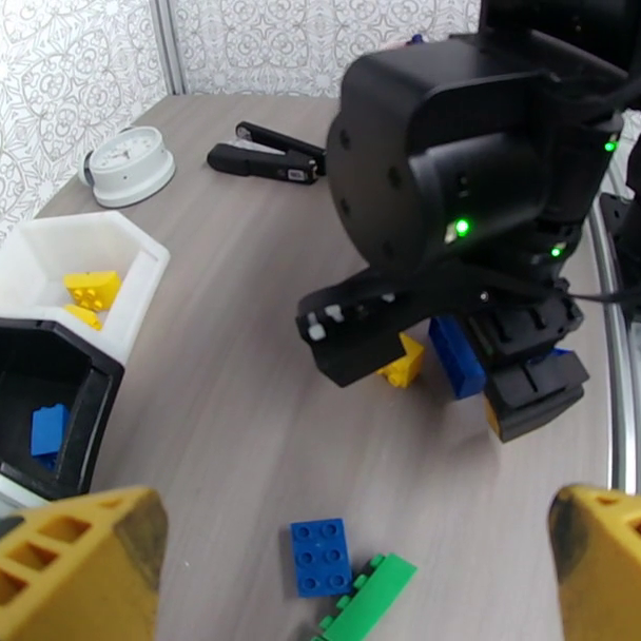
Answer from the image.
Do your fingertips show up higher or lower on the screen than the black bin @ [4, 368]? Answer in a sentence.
In the picture, the fingertips appear lower than the black bin @ [4, 368].
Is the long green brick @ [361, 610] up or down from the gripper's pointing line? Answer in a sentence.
For pointing at the long green brick @ [361, 610], the required vertical shift in gripper coordinates is down.
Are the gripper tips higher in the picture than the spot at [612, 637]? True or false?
True.
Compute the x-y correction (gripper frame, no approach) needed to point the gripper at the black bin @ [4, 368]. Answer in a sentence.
To line the gripper up with the black bin @ [4, 368] in its own frame, it should move 33.2 cm to the left and 11.4 cm down.
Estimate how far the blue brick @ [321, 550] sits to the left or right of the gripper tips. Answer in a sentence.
For the fingers to line up with the blue brick @ [321, 550], the hand should shift 1.8 cm to the left.
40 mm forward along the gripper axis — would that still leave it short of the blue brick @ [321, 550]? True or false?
true
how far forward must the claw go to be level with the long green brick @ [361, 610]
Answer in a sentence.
The remaining forward travel before the fingers are even with the long green brick @ [361, 610] is 3.9 cm.
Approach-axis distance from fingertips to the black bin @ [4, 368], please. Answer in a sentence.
Only counting the approach direction, the black bin @ [4, 368] is forward of the fingertip plane by 19.7 cm.
